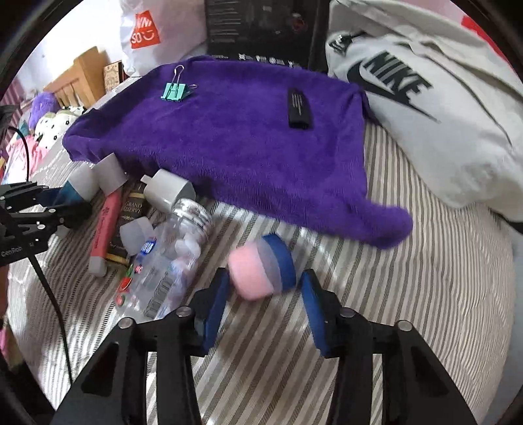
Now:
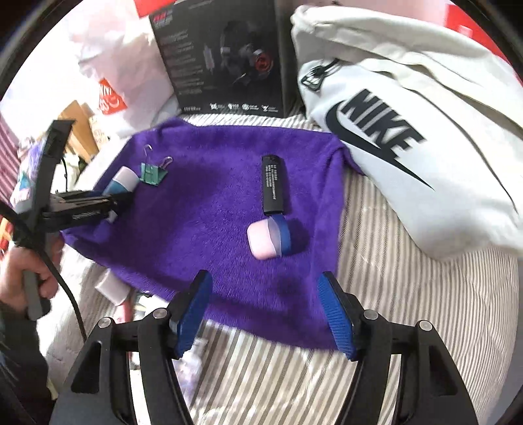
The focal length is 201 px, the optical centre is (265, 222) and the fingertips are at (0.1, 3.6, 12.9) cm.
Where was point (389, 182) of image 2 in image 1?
[401, 122]
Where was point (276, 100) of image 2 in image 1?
[302, 58]
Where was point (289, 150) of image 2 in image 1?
[314, 88]
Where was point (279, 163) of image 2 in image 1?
[304, 96]
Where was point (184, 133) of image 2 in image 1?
[215, 64]
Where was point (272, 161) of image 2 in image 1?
[298, 93]
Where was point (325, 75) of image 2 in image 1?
[351, 42]
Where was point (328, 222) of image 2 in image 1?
[352, 132]
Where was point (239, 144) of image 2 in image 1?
[267, 79]
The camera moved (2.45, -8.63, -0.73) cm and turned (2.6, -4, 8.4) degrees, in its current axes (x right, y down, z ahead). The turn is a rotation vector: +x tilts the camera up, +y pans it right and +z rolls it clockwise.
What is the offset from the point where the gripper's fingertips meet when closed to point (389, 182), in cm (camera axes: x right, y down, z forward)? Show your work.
In image 1: (401, 122)
Lens distortion: too large to triangulate
Depth: about 16.6 cm
Right of the camera: about 12.1 cm
Down from the camera: about -3.8 cm
From the fingertips = (right, down, depth) - fingertips = (12.1, -3.8, 16.6) - (0.1, 3.6, 12.9) = (12.0, -7.4, 3.7) cm
Between the fingers? no
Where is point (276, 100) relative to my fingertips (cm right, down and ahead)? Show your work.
In image 1: (302, 58)
Lens distortion: too large to triangulate
Depth: about 26.9 cm
Right of the camera: about 1.6 cm
Down from the camera: about -18.7 cm
From the fingertips = (right, down, depth) - fingertips = (1.6, -18.7, 26.9) - (0.1, 3.6, 12.9) = (1.5, -22.3, 14.0) cm
Between the fingers? no
